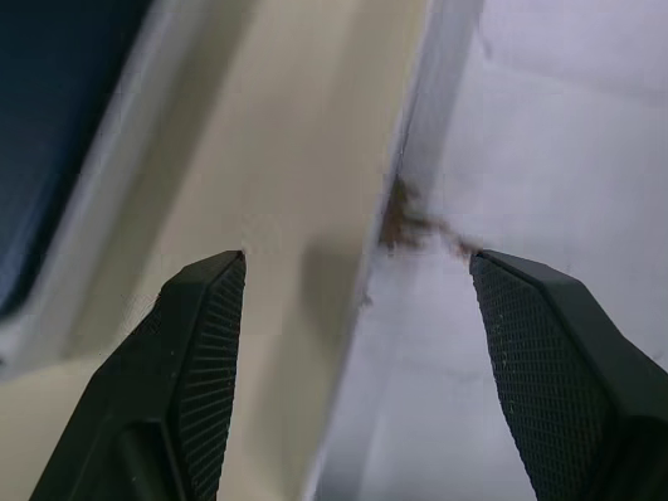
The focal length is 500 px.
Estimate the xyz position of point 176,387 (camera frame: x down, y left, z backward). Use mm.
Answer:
(17, 19, -61)

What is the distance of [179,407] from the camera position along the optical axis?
0.199 ft

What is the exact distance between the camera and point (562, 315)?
2.79 inches

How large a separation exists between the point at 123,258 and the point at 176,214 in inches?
0.75

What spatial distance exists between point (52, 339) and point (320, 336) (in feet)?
0.232

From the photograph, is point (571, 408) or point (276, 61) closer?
point (571, 408)

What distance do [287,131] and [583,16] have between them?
95mm

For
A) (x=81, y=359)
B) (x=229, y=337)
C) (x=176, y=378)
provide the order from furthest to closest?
(x=81, y=359) → (x=229, y=337) → (x=176, y=378)

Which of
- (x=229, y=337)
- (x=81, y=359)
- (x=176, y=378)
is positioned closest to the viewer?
(x=176, y=378)

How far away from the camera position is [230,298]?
88 mm

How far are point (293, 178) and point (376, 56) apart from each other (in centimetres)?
4.5

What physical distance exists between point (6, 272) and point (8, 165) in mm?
23

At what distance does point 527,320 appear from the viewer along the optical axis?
3.13 inches

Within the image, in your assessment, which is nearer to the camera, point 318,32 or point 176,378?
point 176,378

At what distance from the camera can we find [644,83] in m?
0.147

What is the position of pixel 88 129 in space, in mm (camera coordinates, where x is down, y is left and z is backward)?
(-28, 57, -111)

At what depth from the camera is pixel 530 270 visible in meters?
0.085

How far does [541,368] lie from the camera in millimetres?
74

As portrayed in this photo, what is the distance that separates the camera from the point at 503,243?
0.463ft

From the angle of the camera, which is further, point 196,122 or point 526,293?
point 196,122

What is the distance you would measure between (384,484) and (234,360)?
0.071 metres

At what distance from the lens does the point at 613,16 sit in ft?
0.485

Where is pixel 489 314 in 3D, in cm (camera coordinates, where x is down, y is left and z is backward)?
(1.2, -3.0, -9.7)
